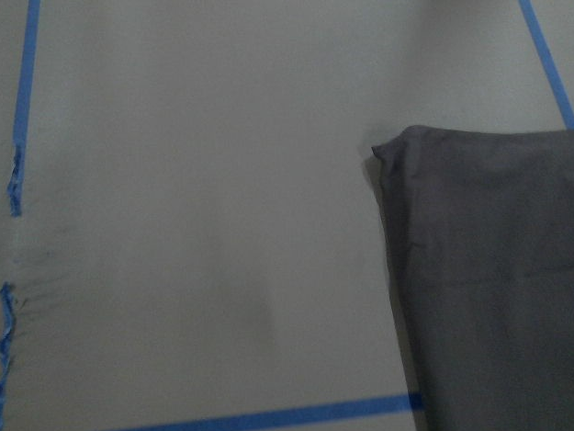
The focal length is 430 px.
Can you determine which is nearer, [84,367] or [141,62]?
[84,367]

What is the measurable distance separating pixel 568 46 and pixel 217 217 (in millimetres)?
305

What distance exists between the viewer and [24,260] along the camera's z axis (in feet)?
0.90

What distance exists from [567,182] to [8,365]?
37.8cm

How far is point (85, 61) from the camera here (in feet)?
1.06

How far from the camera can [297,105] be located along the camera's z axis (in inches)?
12.36

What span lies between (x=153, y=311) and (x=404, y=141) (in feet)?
0.66

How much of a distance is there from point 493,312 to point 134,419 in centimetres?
22.3

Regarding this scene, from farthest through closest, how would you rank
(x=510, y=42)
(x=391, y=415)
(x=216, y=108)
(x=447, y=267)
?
(x=510, y=42) > (x=216, y=108) > (x=447, y=267) > (x=391, y=415)

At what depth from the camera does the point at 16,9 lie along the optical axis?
0.34 metres

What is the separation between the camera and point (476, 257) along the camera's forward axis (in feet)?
0.90

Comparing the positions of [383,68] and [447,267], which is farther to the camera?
[383,68]

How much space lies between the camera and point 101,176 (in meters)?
0.29

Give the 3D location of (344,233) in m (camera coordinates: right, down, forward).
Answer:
(0.038, 0.012, 0.282)

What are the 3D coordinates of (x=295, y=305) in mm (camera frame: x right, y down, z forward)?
(5, 56, 266)

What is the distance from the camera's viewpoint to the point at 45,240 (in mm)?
278

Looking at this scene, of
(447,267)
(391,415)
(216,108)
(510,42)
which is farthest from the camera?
(510,42)

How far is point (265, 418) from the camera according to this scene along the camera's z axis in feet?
0.80

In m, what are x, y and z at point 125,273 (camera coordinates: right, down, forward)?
(-0.102, 0.037, 0.272)

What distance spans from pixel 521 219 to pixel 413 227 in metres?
0.07

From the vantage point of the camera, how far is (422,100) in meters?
0.32

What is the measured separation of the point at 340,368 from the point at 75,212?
7.78 inches
